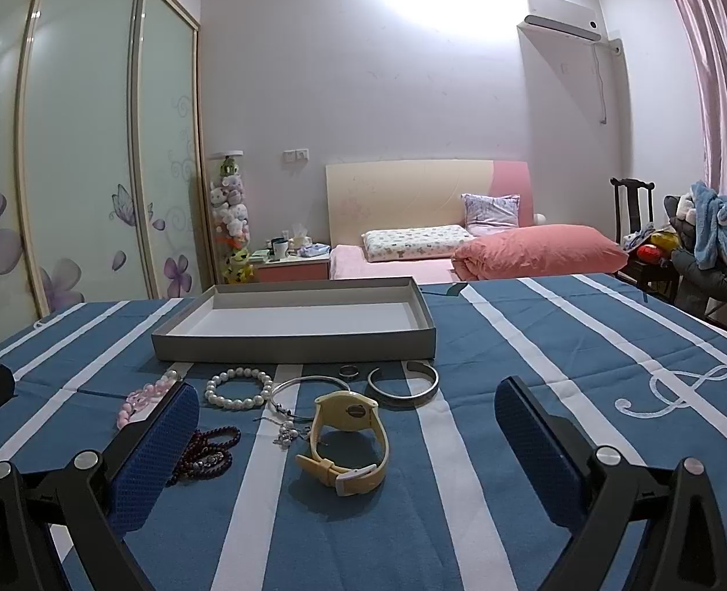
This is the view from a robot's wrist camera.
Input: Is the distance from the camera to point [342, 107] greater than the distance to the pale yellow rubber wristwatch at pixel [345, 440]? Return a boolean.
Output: True
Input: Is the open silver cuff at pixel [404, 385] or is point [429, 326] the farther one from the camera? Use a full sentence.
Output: Between the open silver cuff at pixel [404, 385] and point [429, 326], the object deeper in the scene is point [429, 326].
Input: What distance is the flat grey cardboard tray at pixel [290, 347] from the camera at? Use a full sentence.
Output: From the viewpoint of this photo, the flat grey cardboard tray at pixel [290, 347] is 36.2 centimetres away.
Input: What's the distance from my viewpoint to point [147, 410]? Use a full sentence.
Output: The range from the camera to point [147, 410] is 28.3 centimetres.
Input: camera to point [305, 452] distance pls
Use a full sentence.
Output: Along the camera's viewing axis, point [305, 452] is 24.3 centimetres out.
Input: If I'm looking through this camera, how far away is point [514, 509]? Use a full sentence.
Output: From where the picture was taken, point [514, 509] is about 17.5 centimetres away.
